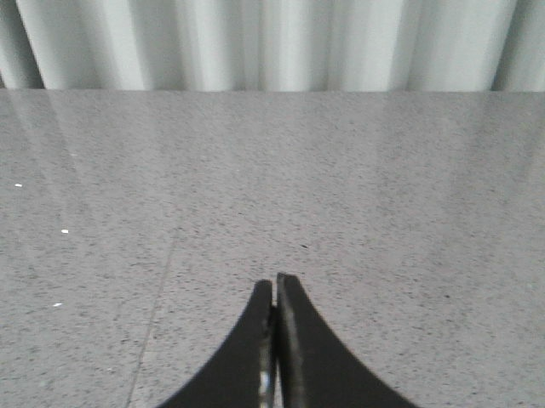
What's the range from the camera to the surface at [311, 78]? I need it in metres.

It's about 0.680 m away.

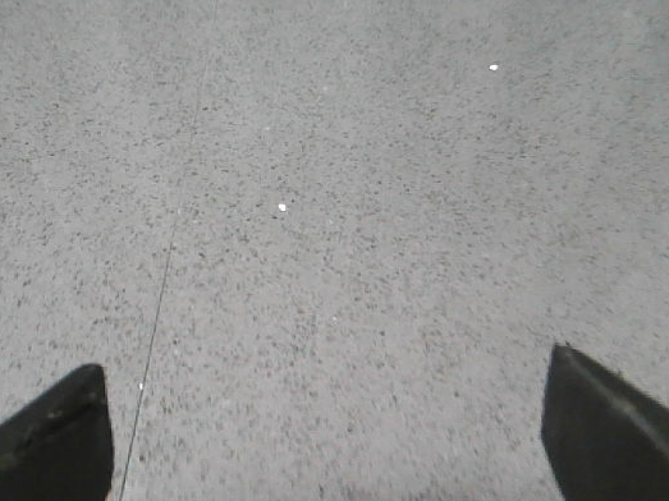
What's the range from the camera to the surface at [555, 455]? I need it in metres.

It's about 0.113 m away.

